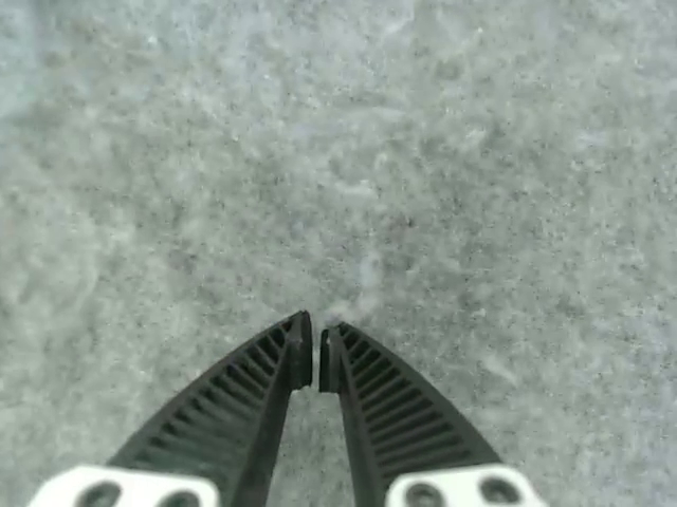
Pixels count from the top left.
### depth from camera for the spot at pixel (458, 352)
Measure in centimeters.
15.3 centimeters

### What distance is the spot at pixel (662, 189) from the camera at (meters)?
0.181 meters

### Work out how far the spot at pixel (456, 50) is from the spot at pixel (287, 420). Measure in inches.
5.4 inches

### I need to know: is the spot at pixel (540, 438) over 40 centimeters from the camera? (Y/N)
N

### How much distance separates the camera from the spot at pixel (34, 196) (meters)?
0.133 meters

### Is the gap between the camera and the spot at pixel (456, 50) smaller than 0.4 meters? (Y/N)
Y

